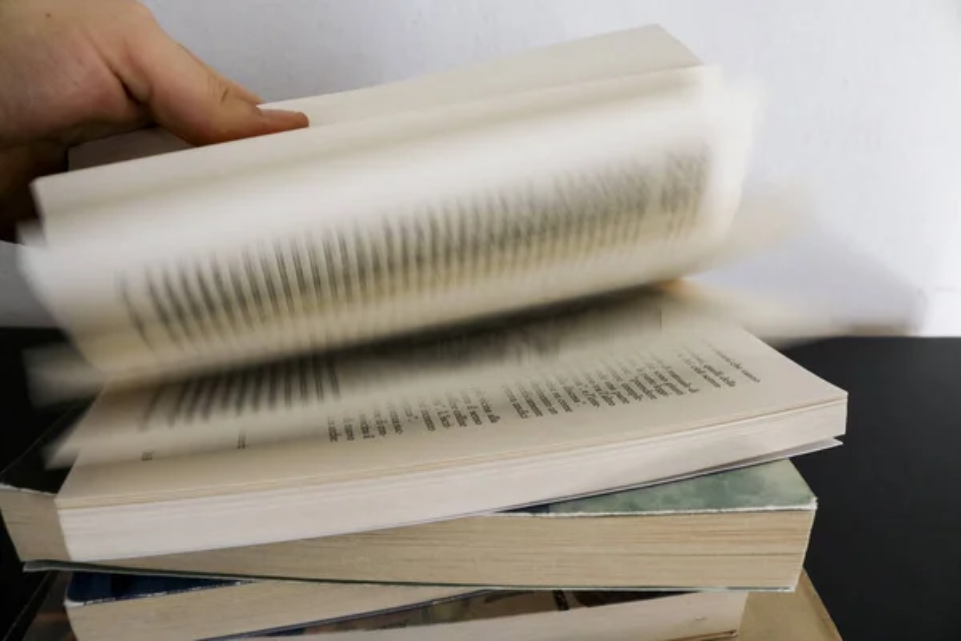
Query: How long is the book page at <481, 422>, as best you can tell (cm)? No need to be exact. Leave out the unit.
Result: 20
